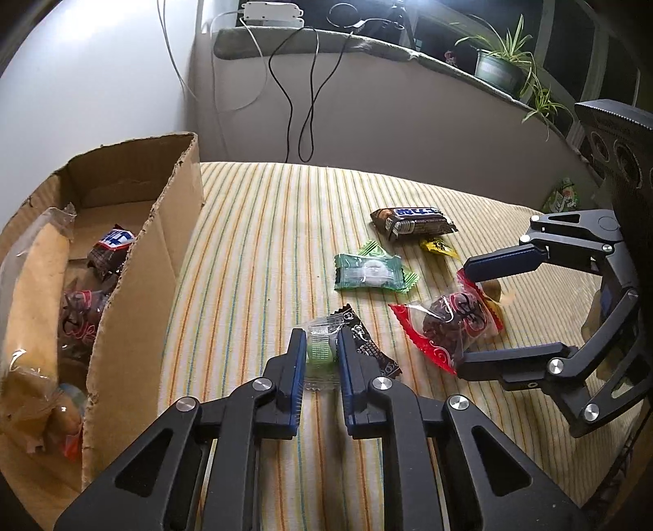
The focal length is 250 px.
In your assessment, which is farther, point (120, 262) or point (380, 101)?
point (380, 101)

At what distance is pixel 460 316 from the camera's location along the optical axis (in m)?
0.121

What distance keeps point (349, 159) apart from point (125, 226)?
1.707 feet

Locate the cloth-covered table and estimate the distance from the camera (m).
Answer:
(261,229), 0.187 m

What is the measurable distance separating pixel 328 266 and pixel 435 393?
0.108 meters

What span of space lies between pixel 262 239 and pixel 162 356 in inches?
4.17

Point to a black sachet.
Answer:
[367,347]

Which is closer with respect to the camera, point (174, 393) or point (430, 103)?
point (174, 393)

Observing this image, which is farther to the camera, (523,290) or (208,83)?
(208,83)

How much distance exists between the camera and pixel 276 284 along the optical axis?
0.155 m

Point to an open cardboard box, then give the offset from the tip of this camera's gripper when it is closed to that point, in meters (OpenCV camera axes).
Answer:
(135, 262), offset (-0.073, -0.038, -0.052)

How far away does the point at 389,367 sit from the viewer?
12.5 cm

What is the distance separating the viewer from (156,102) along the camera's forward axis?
283 millimetres

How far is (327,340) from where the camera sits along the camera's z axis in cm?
12.1

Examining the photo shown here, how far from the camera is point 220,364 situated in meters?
0.116

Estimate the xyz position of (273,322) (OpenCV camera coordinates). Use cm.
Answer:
(-2.7, 2.9, 13.8)

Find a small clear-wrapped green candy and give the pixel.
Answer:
(319, 344)

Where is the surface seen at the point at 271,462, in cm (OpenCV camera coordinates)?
(-2.3, 8.6, 8.7)

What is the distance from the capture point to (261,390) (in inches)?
2.94

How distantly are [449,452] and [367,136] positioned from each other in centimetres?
59.8

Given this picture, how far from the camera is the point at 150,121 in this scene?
0.289 m
